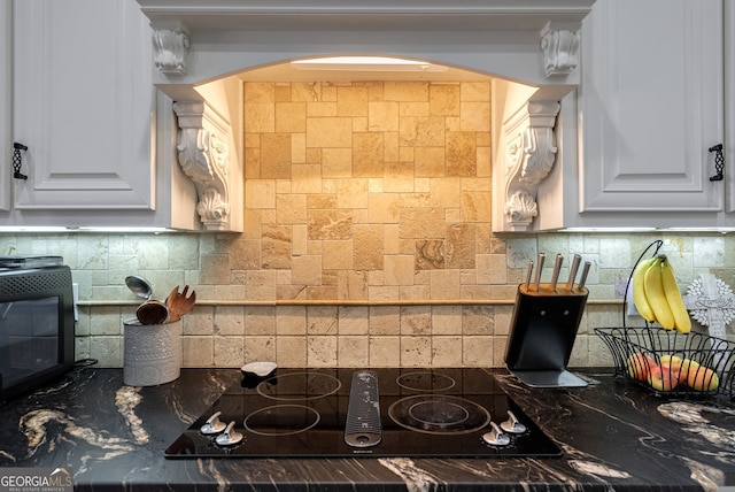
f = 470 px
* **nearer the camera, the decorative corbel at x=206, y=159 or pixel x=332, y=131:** decorative corbel at x=206, y=159
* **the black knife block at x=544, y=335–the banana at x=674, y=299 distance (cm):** 27.8
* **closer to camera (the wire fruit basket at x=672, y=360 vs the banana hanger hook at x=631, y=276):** wire fruit basket
